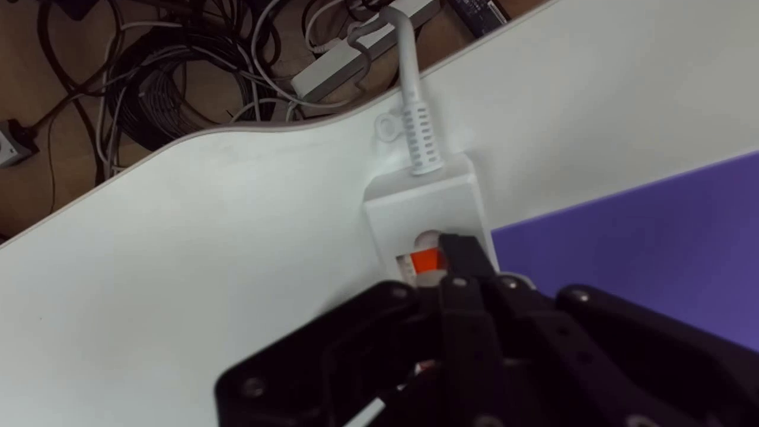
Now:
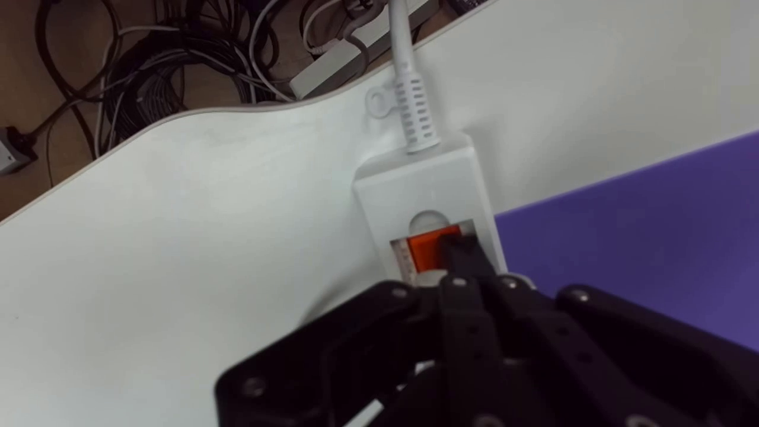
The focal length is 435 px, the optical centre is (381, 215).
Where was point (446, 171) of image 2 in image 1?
[448, 195]
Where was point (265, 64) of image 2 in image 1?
[267, 61]
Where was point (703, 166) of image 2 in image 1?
[685, 189]
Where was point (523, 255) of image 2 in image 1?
[518, 268]
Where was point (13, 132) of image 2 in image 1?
[14, 125]
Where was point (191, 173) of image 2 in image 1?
[209, 187]
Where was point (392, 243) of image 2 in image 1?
[398, 258]
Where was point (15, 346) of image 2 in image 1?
[38, 344]
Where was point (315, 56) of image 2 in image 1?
[317, 54]
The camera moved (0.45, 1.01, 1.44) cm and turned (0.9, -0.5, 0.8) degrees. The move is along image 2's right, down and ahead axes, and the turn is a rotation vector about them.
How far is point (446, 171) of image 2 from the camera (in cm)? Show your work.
Match in image 1: (448, 195)
Lens distortion: small
Without the rotation = (448, 195) rotated by (-0.9, 0.5, -0.8) degrees = (452, 201)
Disparity in y = 201 − 171 = 30 px
Pixels from centre = 201 − 215 = -14 px
Depth = (focal length × move down − pixels from centre × move ahead) / disparity = (435 × 1.01 − (-14) × 1.44) / 30 = (439.35 − (-20.16)) / 30 = 459.51 / 30 = 15.3 cm
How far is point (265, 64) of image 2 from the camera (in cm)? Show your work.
Match in image 1: (267, 61)
Lens distortion: small
Without the rotation = (267, 61) rotated by (-0.9, 0.5, -0.8) degrees = (270, 71)
Disparity in y = 71 − 64 = 7 px, too small to triangulate
Depth ≈ 85.5 cm
